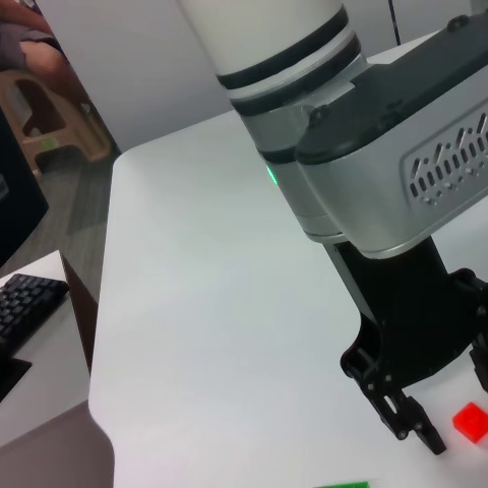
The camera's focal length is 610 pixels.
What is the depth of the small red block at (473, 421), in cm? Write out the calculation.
Real size ≈ 1.7 cm
Edge pixels: (462, 433), (484, 412)
Apparent size = √((484 − 462)² + (433 − 412)²) = 30 px
Depth = focal length × real size ÷ apparent size = 610 × 1.7 ÷ 30 = 34.6 cm
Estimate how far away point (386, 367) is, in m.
0.293
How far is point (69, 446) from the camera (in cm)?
77.6
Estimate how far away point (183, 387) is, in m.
0.444
